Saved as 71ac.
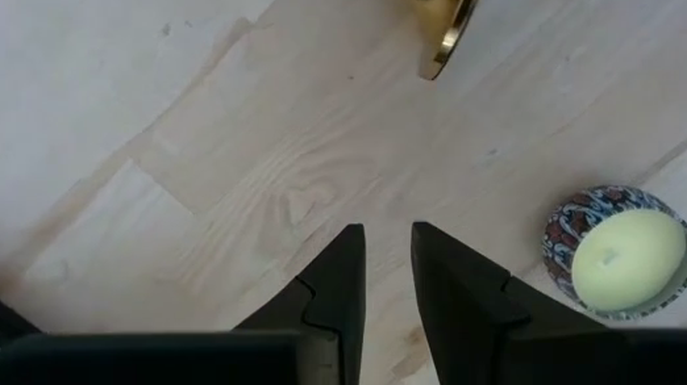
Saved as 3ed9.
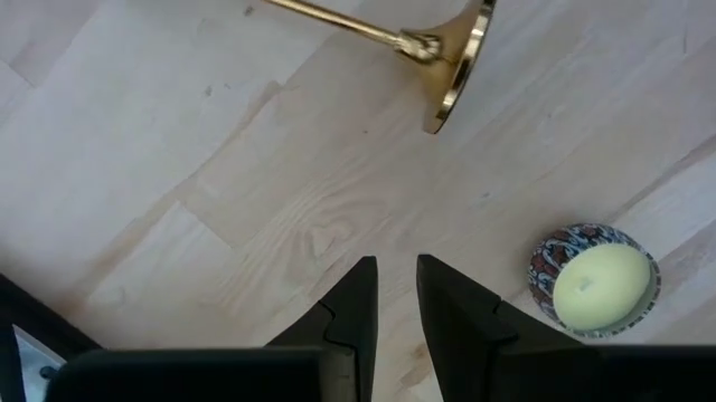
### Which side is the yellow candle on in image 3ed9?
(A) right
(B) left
A

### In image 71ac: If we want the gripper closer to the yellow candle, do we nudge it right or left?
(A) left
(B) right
B

